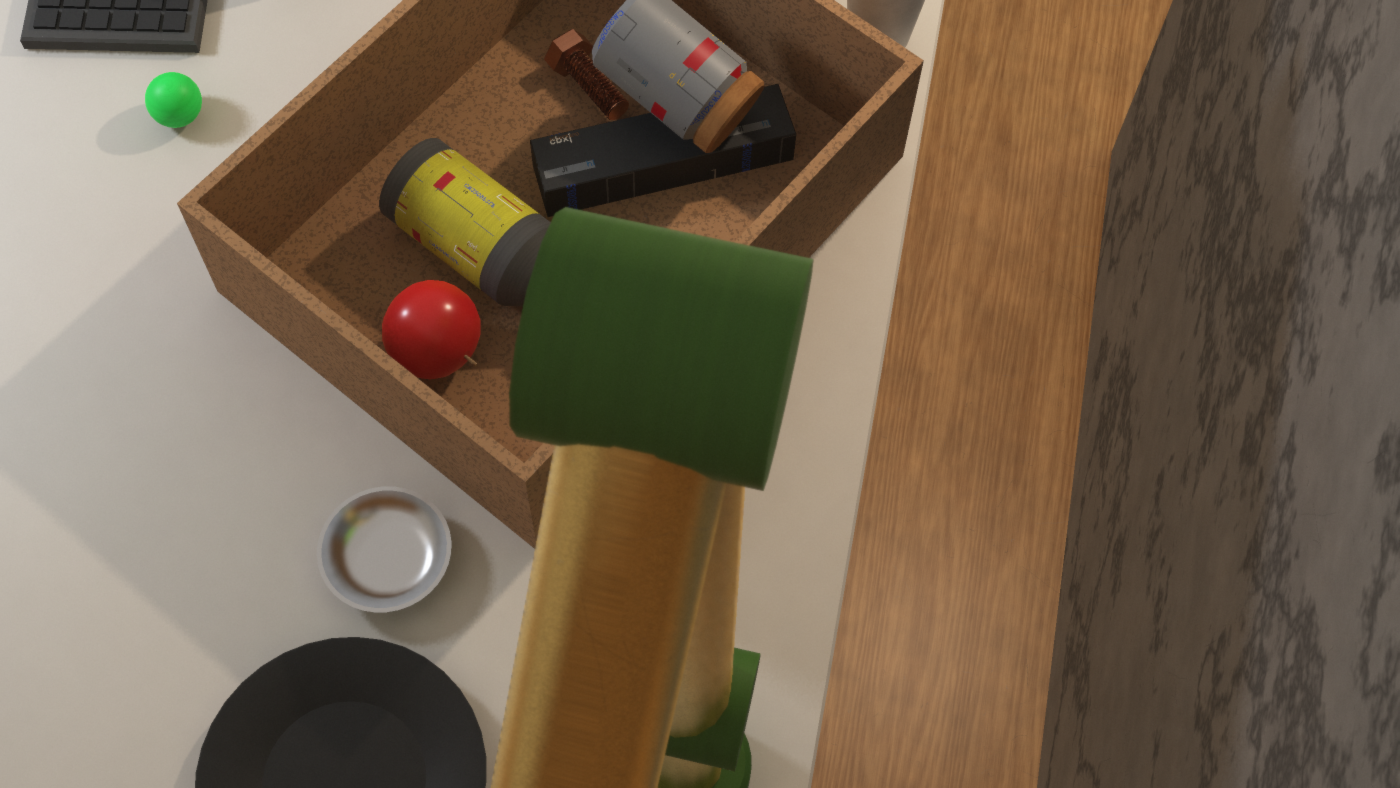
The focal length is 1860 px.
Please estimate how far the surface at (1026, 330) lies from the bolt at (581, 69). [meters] 1.13
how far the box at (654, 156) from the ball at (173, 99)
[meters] 0.35
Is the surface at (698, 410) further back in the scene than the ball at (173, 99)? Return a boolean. false
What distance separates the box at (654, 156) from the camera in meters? 1.31
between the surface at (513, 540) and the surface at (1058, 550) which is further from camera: surface at (1058, 550)
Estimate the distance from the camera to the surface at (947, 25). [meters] 2.55
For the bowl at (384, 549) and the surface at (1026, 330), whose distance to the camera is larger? surface at (1026, 330)
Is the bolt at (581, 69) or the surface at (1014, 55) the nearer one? bolt at (581, 69)
